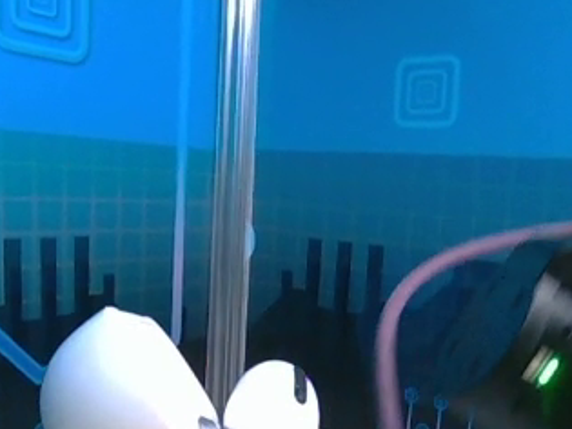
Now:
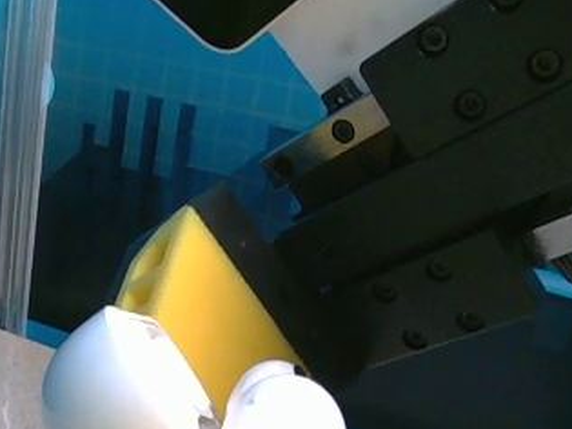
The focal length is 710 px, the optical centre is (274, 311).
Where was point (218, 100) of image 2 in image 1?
[404, 239]
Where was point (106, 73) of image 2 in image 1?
[299, 225]
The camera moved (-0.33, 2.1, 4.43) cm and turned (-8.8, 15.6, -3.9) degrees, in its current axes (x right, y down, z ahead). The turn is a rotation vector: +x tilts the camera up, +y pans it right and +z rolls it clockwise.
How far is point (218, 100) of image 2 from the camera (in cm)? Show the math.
Same point in image 1: (404, 239)
Lens distortion: small
Corrected for the turn = (404, 239) rotated by (8.8, -15.6, 3.9) degrees = (218, 130)
Parallax in y = 130 - 100 = 30 px
Pixels from centre = 130 - 311 = -181 px
Depth = (focal length · move down - pixels from centre · move ahead) / parallax = (710 · 2.1 - (-181) · 4.43) / 30 = (1491 - (-801.83)) / 30 = 2292.83 / 30 = 76.4 cm
